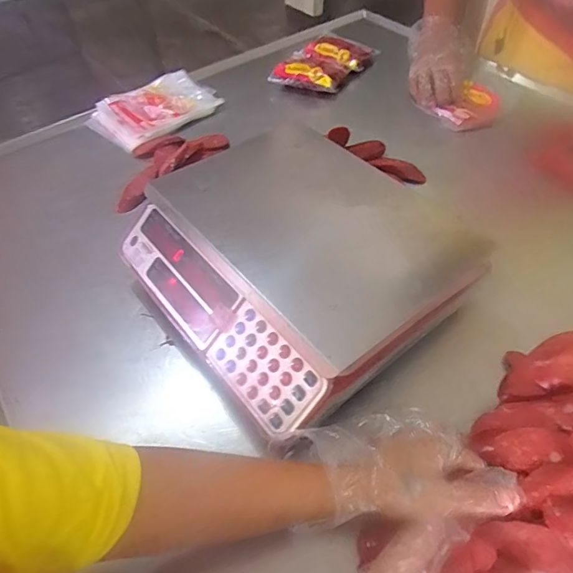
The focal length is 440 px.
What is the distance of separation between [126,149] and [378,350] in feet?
2.053

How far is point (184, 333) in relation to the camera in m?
0.521

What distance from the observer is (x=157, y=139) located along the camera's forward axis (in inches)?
32.54

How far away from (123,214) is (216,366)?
0.367m

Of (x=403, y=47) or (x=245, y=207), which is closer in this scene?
(x=245, y=207)

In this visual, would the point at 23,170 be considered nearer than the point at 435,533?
No

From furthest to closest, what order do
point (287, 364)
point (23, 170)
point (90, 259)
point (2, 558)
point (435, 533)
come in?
1. point (23, 170)
2. point (90, 259)
3. point (287, 364)
4. point (435, 533)
5. point (2, 558)

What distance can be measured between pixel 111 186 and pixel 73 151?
6.06 inches

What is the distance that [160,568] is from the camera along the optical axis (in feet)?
1.438

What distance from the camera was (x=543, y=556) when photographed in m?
0.331

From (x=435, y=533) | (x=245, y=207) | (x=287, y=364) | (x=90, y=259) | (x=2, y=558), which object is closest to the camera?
(x=2, y=558)

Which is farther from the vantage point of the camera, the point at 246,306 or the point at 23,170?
the point at 23,170

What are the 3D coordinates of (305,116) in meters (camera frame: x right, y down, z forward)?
(0.041, -0.370, 0.947)

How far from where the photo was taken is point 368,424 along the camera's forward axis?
393 millimetres

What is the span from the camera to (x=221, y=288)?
488mm

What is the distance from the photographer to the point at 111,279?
0.632 metres

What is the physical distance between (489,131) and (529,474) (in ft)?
2.180

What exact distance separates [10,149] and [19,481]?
2.673ft

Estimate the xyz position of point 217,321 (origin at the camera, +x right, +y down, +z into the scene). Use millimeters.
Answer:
(-76, 39, 485)

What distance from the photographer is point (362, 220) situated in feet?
1.709

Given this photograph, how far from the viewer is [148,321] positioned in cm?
57.9

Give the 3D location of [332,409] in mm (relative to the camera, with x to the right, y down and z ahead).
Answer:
(45, 121, 430)

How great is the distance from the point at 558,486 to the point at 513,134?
665 mm
